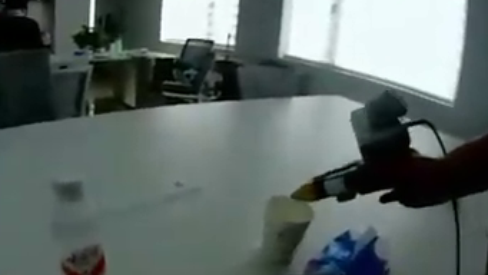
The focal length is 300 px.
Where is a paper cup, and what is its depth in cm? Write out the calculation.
Location: (286, 219)
Edge pixels: (263, 224), (303, 236)
Apparent size = √((303 − 263)² + (236 − 224)²) = 42 px
Physical size ≈ 6.0 cm
Depth = focal length × physical size ÷ apparent size = 300 × 6.0 ÷ 42 = 42.9 cm
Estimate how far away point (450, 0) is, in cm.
152.0
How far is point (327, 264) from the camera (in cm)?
39.0
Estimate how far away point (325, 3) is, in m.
2.449
